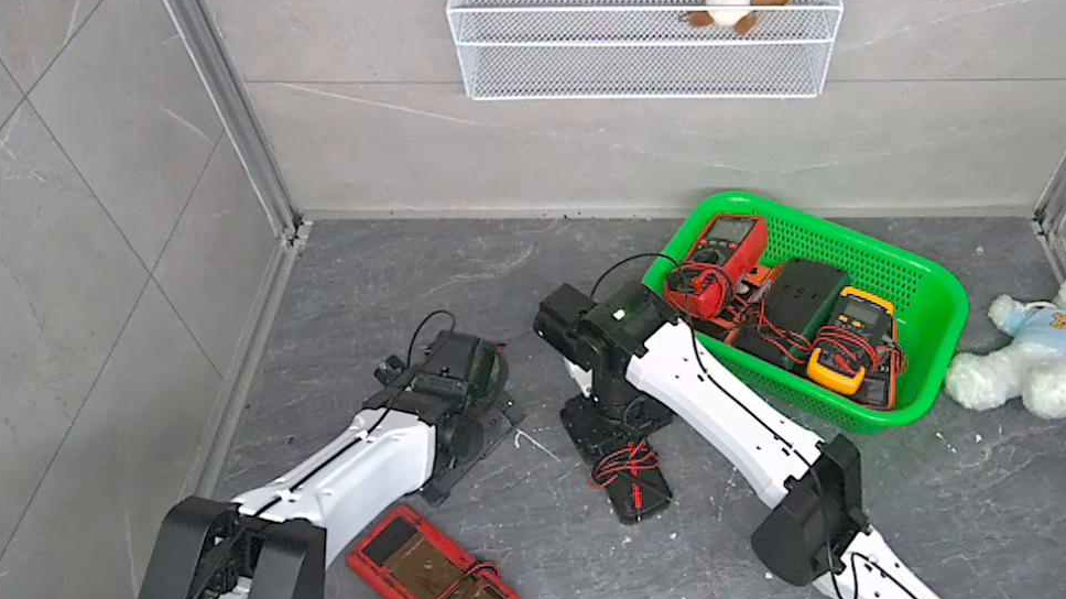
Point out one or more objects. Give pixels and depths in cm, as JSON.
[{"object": "yellow multimeter", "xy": [859, 355], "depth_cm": 95.7}, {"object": "orange grey Victor multimeter", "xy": [884, 367], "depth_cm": 99.6}, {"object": "black multimeter", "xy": [801, 294], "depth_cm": 103.4}, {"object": "small brown white plush", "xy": [726, 1], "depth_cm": 88.2}]
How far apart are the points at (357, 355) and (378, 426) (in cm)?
47.9
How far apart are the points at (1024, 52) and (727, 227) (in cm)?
44.7
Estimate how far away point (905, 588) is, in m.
0.698
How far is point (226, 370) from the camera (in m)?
1.112
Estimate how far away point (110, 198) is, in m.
0.847
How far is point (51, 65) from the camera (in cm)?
77.5
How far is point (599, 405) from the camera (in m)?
0.837
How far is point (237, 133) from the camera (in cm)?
110.4
